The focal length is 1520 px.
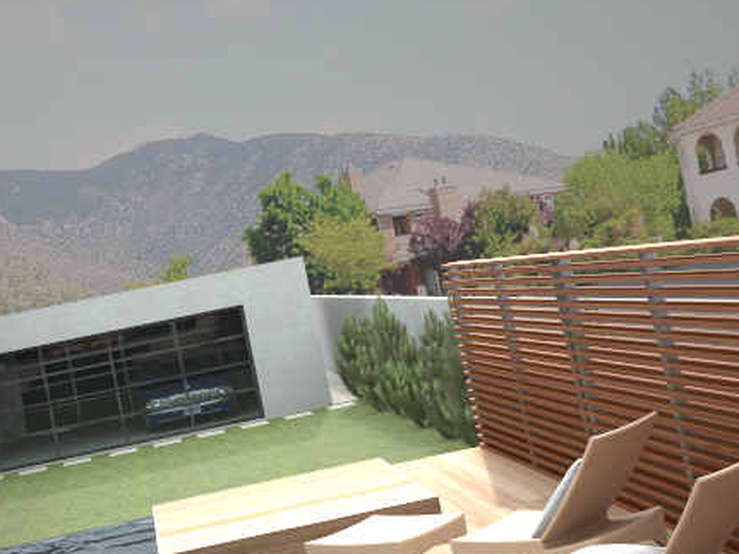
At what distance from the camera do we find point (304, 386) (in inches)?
1110

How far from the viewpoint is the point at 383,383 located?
78.0ft

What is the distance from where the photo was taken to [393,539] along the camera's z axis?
9.47 m

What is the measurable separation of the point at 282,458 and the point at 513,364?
9.50 m

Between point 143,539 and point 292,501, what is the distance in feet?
5.97

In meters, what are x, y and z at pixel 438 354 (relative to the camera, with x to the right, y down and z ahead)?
(0.88, 1.00, 20.24)

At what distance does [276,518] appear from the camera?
11.2 metres

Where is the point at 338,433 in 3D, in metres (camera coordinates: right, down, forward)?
(-0.50, 2.37, 23.55)

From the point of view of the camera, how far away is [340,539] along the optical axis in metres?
9.82

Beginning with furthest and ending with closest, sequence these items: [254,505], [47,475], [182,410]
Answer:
[182,410], [47,475], [254,505]

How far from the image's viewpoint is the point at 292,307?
92.4ft

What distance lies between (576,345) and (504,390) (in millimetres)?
2395

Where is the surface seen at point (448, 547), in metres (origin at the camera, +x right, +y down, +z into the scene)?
(0.51, 1.78, 10.34)

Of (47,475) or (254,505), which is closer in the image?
(254,505)

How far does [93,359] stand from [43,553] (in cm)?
1465

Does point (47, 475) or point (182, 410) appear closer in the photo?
point (47, 475)

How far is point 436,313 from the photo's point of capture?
883 inches

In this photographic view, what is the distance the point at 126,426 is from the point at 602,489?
19946 mm

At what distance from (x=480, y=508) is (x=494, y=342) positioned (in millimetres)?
2011

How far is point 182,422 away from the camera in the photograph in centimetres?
2797

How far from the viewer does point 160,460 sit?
24.5 m

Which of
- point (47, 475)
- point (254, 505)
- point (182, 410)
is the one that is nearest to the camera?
point (254, 505)
